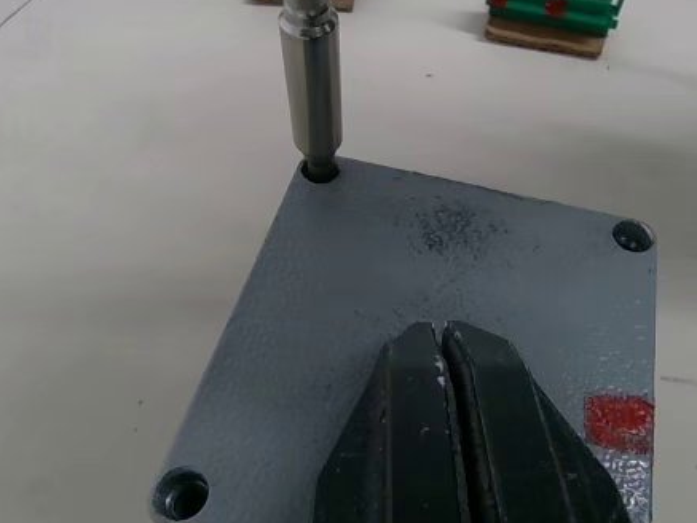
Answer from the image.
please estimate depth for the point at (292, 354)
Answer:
10.3 centimetres
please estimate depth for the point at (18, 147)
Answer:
20.6 centimetres
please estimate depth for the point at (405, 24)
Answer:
24.2 centimetres
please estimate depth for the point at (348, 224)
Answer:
11.9 centimetres
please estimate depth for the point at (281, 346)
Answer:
10.4 centimetres
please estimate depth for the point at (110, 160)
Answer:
20.1 centimetres
